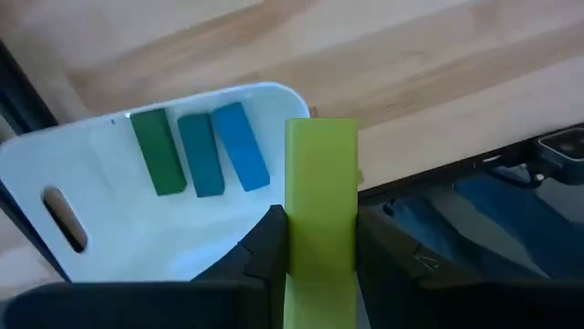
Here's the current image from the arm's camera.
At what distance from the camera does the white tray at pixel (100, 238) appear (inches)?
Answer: 10.2 in, roughly.
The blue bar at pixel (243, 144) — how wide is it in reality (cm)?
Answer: Close to 2.6 cm.
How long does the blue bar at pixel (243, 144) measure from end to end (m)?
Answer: Somewhere around 0.076 m.
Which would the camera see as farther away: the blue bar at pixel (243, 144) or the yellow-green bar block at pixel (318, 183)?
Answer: The blue bar is farther.
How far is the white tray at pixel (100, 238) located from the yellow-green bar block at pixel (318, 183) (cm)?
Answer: Approximately 24.7 cm.
